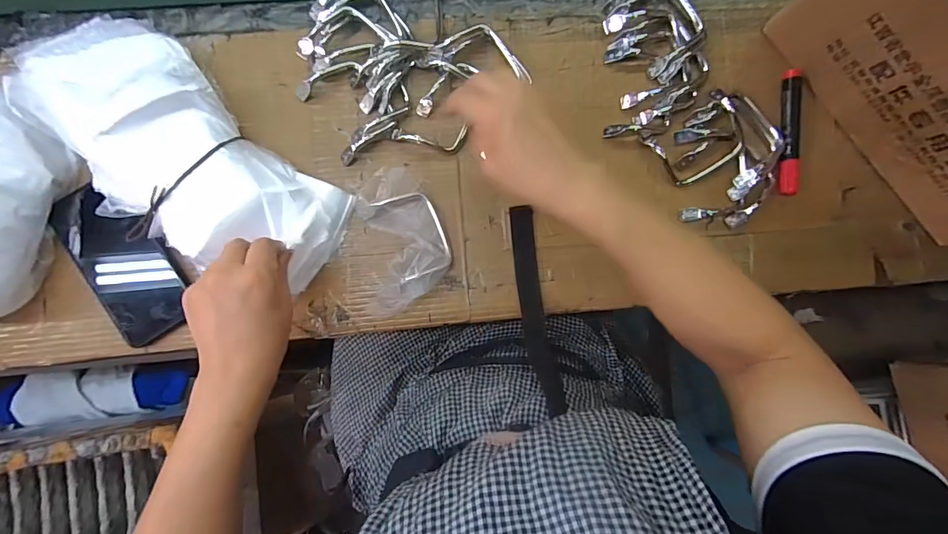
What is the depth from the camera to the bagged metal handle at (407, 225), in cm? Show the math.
Edge pixels: (382, 167), (406, 308)
Physical size across the line of sight ≈ 14.3 cm
Apparent size = √((406 − 382)² + (308 − 167)²) = 143 px
Focal length ≈ 440 px
Distance = focal length × physical size ÷ apparent size = 440 × 14.3 ÷ 143 = 44.0 cm
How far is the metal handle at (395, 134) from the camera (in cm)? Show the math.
Edge pixels: (346, 147), (468, 133)
Physical size across the line of sight ≈ 12.9 cm
Apparent size = √((468 − 346)² + (147 − 133)²) = 123 px
Distance = focal length × physical size ÷ apparent size = 440 × 12.9 ÷ 123 = 46.1 cm
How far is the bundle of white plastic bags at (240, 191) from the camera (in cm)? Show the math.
Edge pixels: (26, 44), (304, 291)
Physical size across the line of sight ≈ 34.8 cm
Apparent size = √((304 − 26)² + (291 − 44)²) = 372 px
Distance = focal length × physical size ÷ apparent size = 440 × 34.8 ÷ 372 = 41.2 cm
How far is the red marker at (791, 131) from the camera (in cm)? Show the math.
Edge pixels: (792, 68), (787, 195)
Physical size across the line of sight ≈ 13.6 cm
Apparent size = √((792 − 787)² + (195 − 68)²) = 127 px
Distance = focal length × physical size ÷ apparent size = 440 × 13.6 ÷ 127 = 47.1 cm
